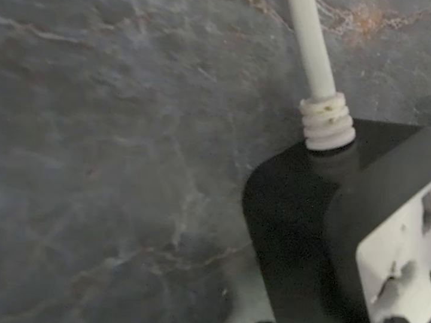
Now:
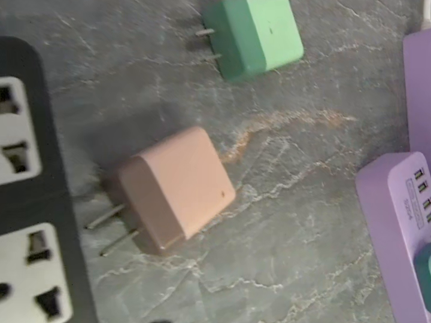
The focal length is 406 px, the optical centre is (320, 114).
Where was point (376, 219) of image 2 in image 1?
out of view
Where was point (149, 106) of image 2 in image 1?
hidden
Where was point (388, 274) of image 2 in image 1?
out of view
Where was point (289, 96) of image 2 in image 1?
out of view
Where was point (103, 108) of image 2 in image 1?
hidden
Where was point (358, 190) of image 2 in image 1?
out of view
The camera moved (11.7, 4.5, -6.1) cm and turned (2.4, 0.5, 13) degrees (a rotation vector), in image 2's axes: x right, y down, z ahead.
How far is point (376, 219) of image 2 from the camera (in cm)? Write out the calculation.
Match in image 1: out of view, so can't triangulate
Depth by eye ≈ 28.9 cm
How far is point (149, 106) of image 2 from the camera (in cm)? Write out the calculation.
Match in image 1: hidden, so can't triangulate
Depth by eye ≈ 20.4 cm
